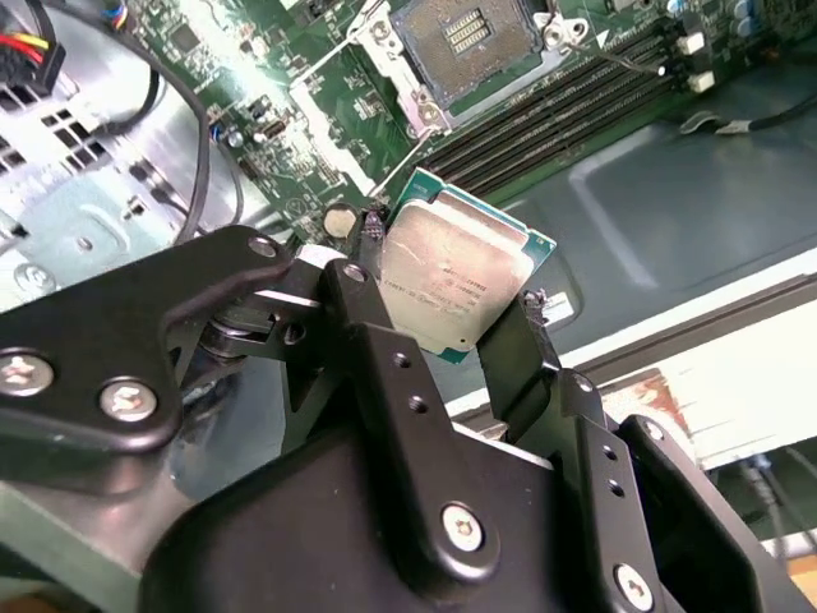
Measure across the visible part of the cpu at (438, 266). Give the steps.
True span ~ 4.3 cm
Edges: (384, 236), (507, 304)
Apparent span = sqrt((507 - 384)**2 + (304 - 236)**2) = 141 px
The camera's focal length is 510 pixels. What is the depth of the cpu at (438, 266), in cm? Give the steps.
Depth = focal length * true span / apparent span = 510 * 4.3 / 141 = 15.6 cm
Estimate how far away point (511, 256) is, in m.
0.146
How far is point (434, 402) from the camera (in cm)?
8.3
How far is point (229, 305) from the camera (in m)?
0.101
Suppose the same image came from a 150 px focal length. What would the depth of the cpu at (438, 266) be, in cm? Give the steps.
Depth = focal length * true span / apparent span = 150 * 4.3 / 141 = 4.6 cm
